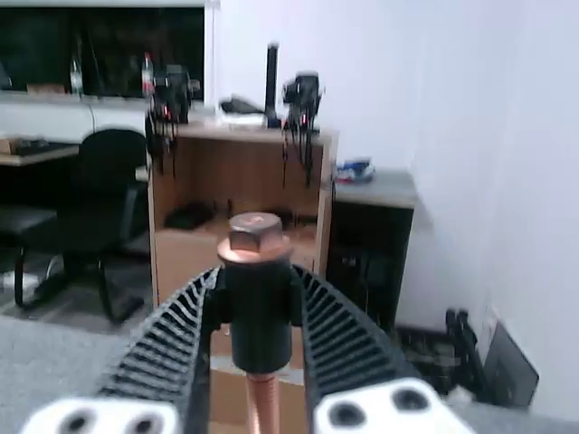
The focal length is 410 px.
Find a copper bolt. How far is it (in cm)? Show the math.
Position in the image: (262, 386)
Edge pixels: (248, 404), (278, 404)
Size in pixels = 278 - 248 = 30 px
True size ~ 1.0 cm
Distance = focal length * true size / size in pixels = 410 * 1.0 / 30 = 13.7 cm
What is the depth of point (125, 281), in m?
1.960
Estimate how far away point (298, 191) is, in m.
1.289
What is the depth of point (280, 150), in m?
1.261
